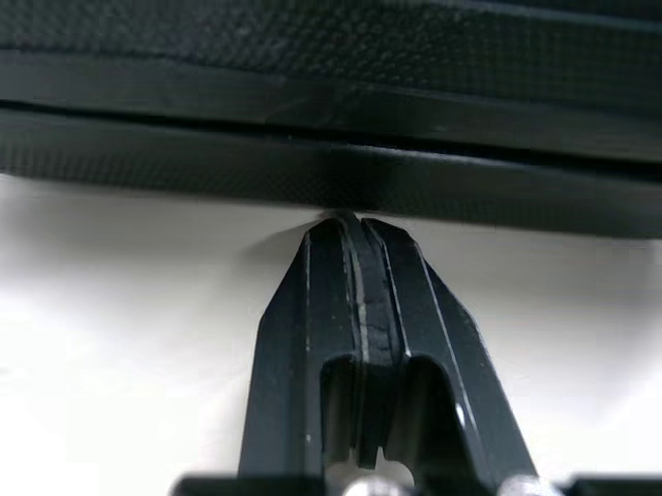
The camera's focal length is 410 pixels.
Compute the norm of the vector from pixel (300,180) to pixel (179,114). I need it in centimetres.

Approx. 2.5 centimetres.

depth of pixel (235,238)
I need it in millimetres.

Approx. 93 millimetres.

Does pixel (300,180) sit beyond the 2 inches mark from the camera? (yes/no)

Yes.

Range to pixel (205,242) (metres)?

Approx. 0.091 metres.

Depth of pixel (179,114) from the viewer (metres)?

Approx. 0.060 metres.

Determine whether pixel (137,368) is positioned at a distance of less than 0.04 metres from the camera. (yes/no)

No.

